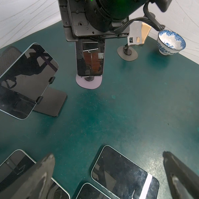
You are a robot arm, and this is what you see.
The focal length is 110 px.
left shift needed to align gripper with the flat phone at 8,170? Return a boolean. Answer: True
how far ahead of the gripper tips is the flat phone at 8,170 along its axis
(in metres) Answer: Close to 0.07 m.
